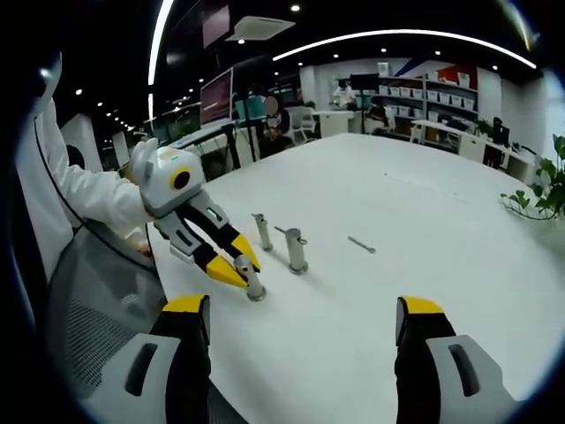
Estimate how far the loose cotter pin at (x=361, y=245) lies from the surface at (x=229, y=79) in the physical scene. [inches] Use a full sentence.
The 3D distance between the surface at (x=229, y=79) and the loose cotter pin at (x=361, y=245) comes to 30.0 in.
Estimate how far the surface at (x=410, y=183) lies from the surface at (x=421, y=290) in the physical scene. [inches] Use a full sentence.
The 3D distance between the surface at (x=421, y=290) and the surface at (x=410, y=183) comes to 13.6 in.
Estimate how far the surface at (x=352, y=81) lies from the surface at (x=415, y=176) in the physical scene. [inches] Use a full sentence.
The 3D distance between the surface at (x=415, y=176) and the surface at (x=352, y=81) comes to 149.3 in.
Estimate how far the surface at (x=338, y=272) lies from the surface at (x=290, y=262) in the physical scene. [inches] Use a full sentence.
The 3D distance between the surface at (x=290, y=262) and the surface at (x=338, y=272) comes to 2.6 in.
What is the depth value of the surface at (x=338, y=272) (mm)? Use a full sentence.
In camera coordinates, the surface at (x=338, y=272) has a depth of 242 mm.
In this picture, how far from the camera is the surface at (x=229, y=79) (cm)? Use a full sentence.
Measured from the camera, the surface at (x=229, y=79) is 57.5 cm away.
